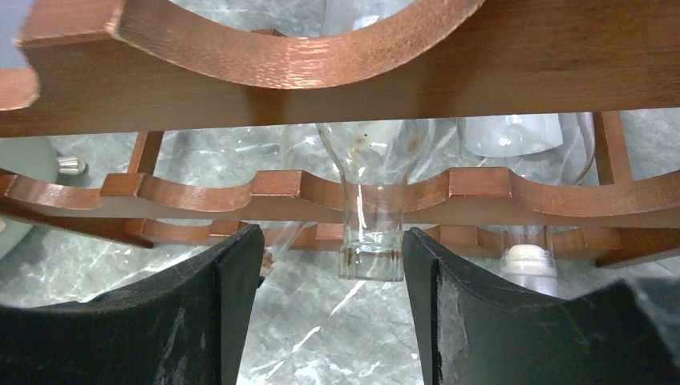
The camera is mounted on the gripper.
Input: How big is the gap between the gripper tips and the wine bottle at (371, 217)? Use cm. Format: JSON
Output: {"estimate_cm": 1.9}
